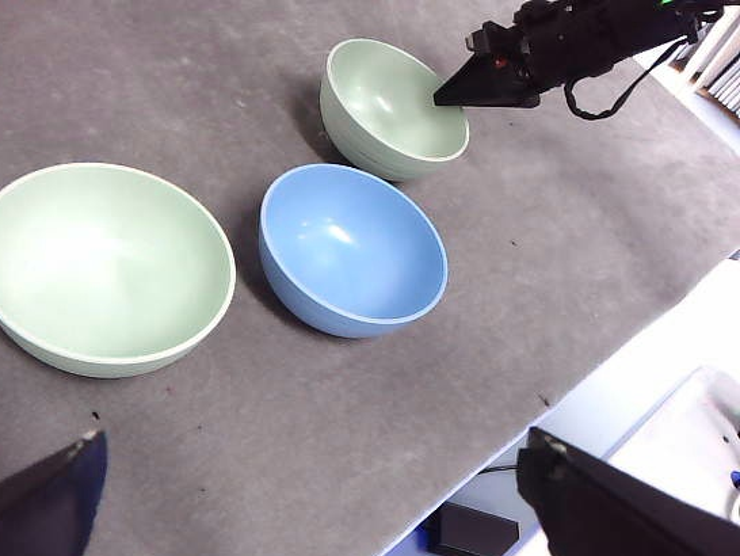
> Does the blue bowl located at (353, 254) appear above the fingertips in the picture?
Yes.
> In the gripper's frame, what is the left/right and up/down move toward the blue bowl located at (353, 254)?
Move 29 mm to the right and 43 mm down.
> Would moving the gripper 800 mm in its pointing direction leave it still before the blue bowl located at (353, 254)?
no
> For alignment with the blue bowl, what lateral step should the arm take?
Best guess: 29 mm to the right.
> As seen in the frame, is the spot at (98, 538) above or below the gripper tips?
The spot at (98, 538) appears below the gripper tips in the frame.
